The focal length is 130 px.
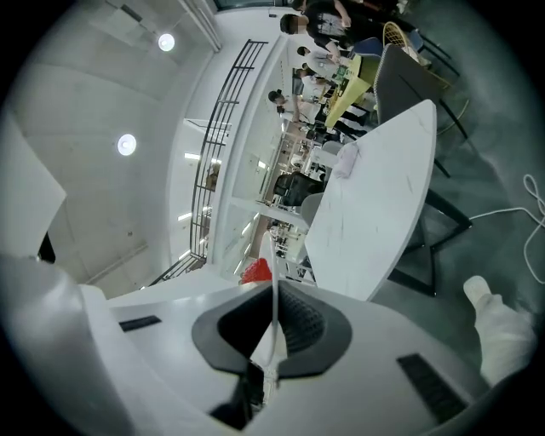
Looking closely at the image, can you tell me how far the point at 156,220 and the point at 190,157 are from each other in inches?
118.57

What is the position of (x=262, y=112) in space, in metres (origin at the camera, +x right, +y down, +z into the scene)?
(-0.385, -3.232, 3.281)

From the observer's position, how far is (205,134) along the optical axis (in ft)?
10.460

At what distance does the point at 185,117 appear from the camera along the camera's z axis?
10.498 feet

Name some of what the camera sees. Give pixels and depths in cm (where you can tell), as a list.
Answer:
- tabletop [375,203]: 33.7 cm
- strawberry [255,271]

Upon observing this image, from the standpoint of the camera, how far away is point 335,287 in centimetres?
40.0

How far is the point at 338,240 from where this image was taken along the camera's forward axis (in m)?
0.501

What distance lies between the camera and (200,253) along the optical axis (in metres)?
4.576

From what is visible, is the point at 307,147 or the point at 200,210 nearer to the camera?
the point at 307,147

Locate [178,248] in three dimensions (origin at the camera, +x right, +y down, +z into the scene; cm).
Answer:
(-505.6, 154.8, 572.2)

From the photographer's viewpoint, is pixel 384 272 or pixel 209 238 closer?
pixel 384 272

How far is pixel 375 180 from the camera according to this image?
35.4 cm

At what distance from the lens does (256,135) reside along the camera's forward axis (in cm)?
365.8

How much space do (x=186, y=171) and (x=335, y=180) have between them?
20.642 feet

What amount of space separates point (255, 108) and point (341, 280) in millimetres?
4016

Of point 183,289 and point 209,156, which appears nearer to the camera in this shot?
point 183,289

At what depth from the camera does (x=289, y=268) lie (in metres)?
1.337

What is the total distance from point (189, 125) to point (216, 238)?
15.007ft
